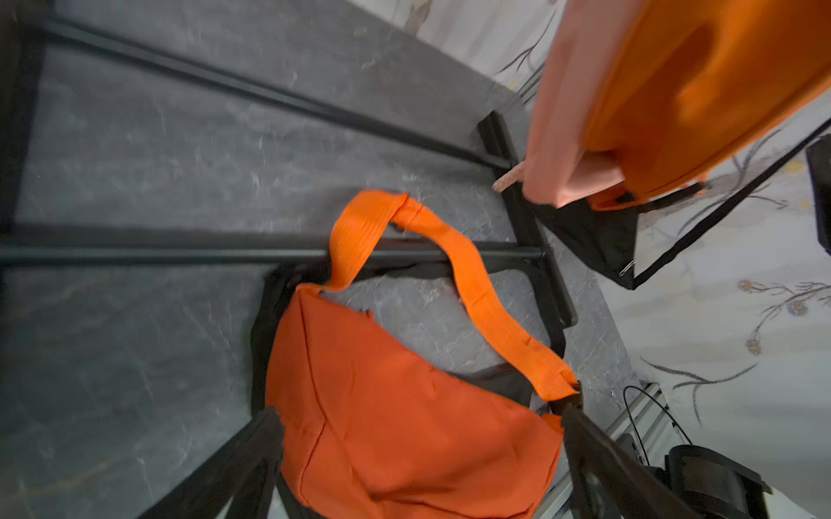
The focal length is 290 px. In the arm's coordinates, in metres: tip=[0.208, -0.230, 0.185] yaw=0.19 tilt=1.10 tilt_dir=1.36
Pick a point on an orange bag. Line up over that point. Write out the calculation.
Orange bag: at (405, 442)
Spot straight below the gripper: (304, 424)
Offset right in the picture ≈ 0.084 m
Offset up in the picture ≈ -0.012 m
Picture right, in the arm's axes = (cos(yaw), sin(yaw)) = (cos(0.19), sin(0.19)) = (0.982, 0.189)
Picture up, in the arm's axes = (-sin(yaw), cos(yaw)) = (-0.189, 0.982)
Move = offset right × picture right + offset up × picture up = 0.084 × (0.982, 0.189) + (-0.012) × (-0.189, 0.982) = (0.085, 0.004) m
Goal = tip + move = (0.208, -0.230) + (0.085, 0.004) = (0.293, -0.226) m
Length of the move = √(0.085² + 0.004²) = 0.085 m
Already lined up (within 0.02 m)? 0.085 ≥ 0.02, so no
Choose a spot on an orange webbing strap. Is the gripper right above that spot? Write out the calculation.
Orange webbing strap: at (376, 208)
Spot straight below the gripper: (304, 424)
Offset right in the picture ≈ 0.030 m
Offset up in the picture ≈ 0.161 m
Picture right, in the arm's axes = (cos(yaw), sin(yaw)) = (cos(0.19), sin(0.19)) = (0.982, 0.189)
Picture up, in the arm's axes = (-sin(yaw), cos(yaw)) = (-0.189, 0.982)
Move = offset right × picture right + offset up × picture up = 0.030 × (0.982, 0.189) + 0.161 × (-0.189, 0.982) = (-0.001, 0.164) m
Goal = tip + move = (0.208, -0.230) + (-0.001, 0.164) = (0.207, -0.066) m
Length of the move = √((-0.001)² + 0.164²) = 0.164 m
Lined up (within 0.02 m)? 0.164 ≥ 0.02, so no
